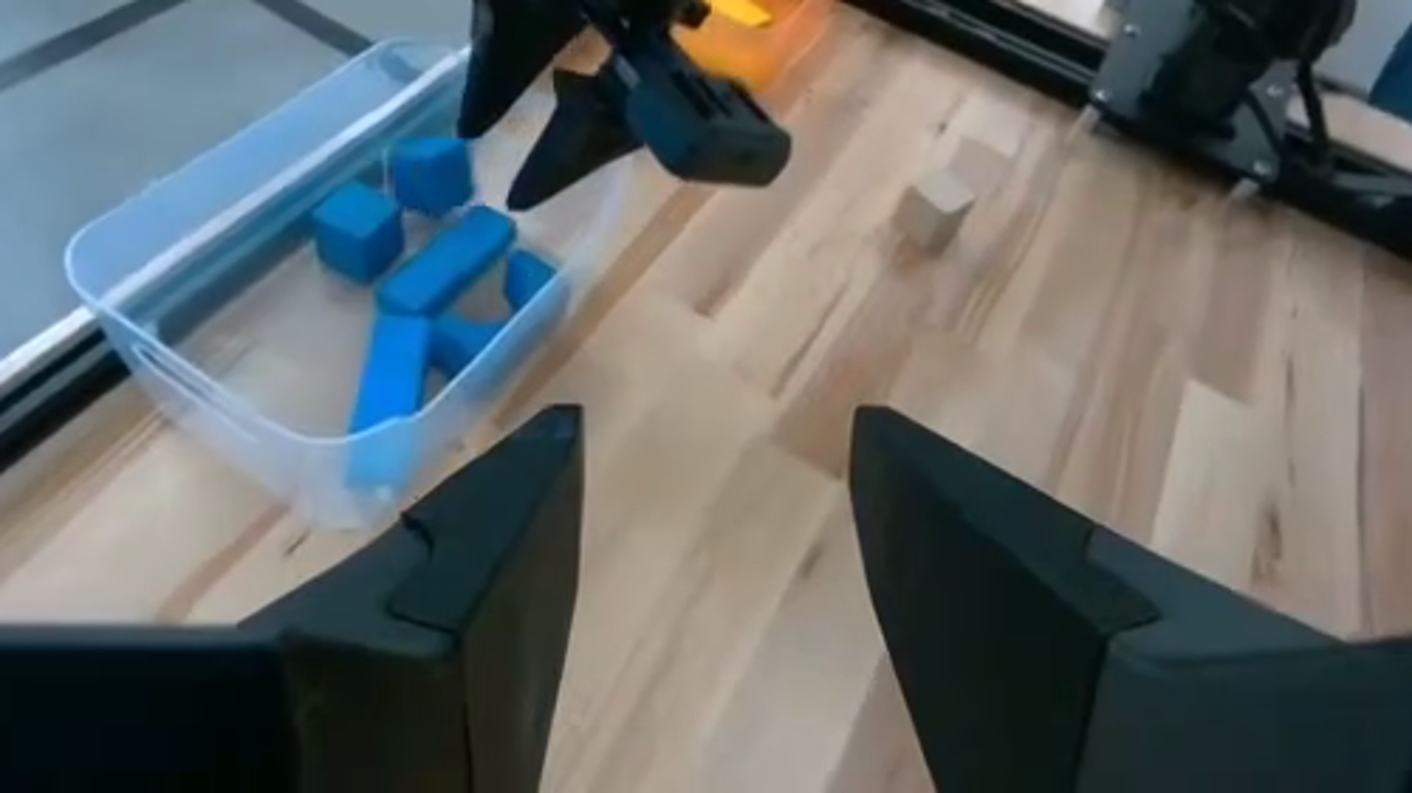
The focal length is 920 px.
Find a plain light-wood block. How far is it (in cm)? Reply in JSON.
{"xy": [936, 204], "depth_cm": 49.7}
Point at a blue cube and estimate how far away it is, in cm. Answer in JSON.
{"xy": [357, 229], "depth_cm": 41.2}
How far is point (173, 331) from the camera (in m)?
0.39
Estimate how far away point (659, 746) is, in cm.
32.1
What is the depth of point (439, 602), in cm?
6.2
